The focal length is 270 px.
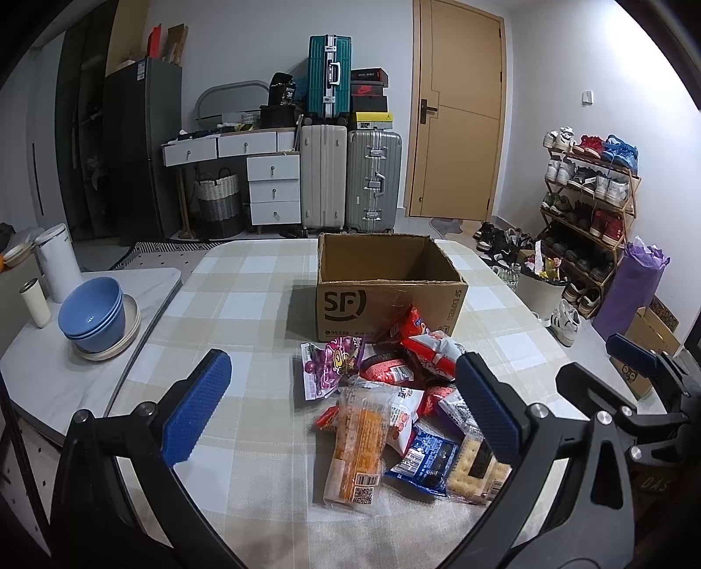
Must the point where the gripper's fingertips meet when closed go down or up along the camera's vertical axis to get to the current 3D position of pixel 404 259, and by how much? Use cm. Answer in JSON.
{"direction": "up", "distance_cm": 6.4}

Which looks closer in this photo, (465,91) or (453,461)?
(453,461)

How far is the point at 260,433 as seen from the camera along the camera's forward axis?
259 millimetres

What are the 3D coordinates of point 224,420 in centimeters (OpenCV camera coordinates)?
(-14.0, 17.3, 26.6)

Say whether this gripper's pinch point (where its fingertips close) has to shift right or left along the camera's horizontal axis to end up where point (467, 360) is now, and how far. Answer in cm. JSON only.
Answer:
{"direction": "right", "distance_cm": 4.9}

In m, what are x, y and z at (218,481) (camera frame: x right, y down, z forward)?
(-0.129, 0.213, 0.197)

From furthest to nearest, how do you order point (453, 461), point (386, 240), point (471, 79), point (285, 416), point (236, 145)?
point (471, 79), point (236, 145), point (386, 240), point (285, 416), point (453, 461)

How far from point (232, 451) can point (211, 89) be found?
235.2 cm

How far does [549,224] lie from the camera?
1.599m

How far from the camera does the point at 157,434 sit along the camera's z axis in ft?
0.175

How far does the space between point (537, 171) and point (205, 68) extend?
9.762 ft

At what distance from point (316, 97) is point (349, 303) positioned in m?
1.643

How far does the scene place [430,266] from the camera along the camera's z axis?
0.469 meters

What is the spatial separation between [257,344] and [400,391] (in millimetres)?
225

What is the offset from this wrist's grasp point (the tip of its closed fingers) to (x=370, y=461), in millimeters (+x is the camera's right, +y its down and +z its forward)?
(24, 126, 64)

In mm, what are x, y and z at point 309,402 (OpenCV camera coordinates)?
(-41, 154, 302)

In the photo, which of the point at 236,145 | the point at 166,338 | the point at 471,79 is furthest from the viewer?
the point at 471,79

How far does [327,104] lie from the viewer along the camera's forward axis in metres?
1.511

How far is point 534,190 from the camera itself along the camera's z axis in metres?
1.891

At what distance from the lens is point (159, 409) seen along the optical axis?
0.061 meters

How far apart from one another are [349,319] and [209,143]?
1.690 metres

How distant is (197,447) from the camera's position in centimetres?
22.8

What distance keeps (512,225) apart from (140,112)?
332.6cm

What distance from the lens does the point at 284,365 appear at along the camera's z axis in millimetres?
355

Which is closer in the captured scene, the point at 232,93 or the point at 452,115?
the point at 232,93

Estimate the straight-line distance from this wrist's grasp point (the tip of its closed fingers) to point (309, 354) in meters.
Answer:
0.218
